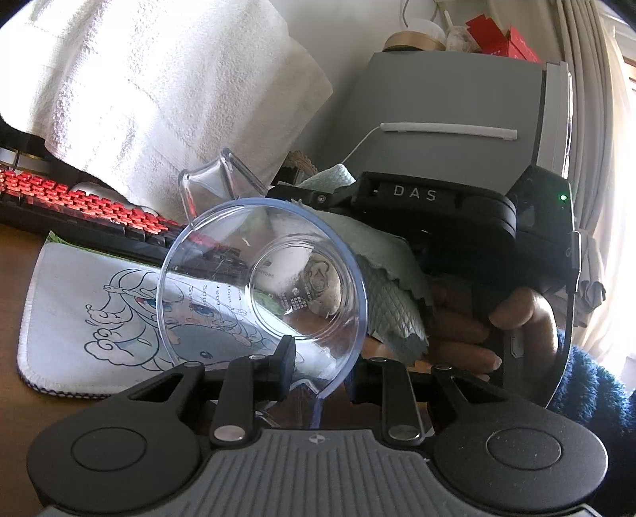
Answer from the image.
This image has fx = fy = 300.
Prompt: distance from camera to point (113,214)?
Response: Approx. 10.2 in

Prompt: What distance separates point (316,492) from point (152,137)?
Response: Approx. 16.9 in

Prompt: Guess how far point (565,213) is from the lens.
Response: Approx. 4.9 in

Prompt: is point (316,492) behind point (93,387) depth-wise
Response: No

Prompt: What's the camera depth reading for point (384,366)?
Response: Approx. 3.8 in

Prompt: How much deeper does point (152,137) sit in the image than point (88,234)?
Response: Approx. 4.8 in

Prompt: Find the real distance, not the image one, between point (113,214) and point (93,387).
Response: Approx. 10.1 in

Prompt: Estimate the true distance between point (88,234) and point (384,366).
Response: Approx. 10.2 in

